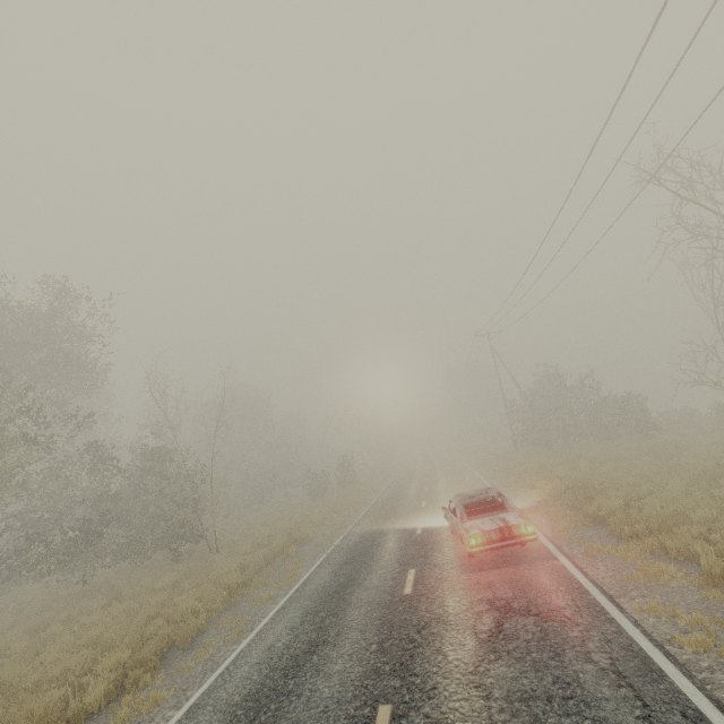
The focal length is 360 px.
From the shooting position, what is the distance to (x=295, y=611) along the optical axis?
8883 mm

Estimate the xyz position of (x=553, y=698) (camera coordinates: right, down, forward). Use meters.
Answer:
(2.34, 4.10, 4.41)

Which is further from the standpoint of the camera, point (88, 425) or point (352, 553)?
point (88, 425)

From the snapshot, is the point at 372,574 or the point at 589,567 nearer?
the point at 589,567

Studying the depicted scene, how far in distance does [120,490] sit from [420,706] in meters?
19.9

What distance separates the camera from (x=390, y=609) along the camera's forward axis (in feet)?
25.1

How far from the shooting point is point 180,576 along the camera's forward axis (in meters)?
14.8

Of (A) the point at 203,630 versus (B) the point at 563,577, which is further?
(A) the point at 203,630

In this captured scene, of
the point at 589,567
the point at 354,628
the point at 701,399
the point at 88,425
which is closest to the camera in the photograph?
the point at 354,628

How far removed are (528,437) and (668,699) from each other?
28927mm

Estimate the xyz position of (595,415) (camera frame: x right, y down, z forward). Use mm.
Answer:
(17444, 4012, 27031)

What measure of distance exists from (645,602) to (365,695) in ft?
16.6

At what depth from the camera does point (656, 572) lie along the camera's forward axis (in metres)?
7.13

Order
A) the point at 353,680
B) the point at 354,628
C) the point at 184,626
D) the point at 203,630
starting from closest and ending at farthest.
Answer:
the point at 353,680 < the point at 354,628 < the point at 184,626 < the point at 203,630

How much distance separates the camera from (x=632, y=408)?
24.9m

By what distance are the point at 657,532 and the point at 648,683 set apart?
18.3 ft

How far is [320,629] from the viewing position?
7.54 metres

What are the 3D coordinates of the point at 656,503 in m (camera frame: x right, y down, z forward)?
(8.36, 4.03, 10.27)

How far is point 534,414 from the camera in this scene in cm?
3139

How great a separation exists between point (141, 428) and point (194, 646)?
45.0 feet

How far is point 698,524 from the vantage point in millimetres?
8266

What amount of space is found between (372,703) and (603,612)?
406 cm
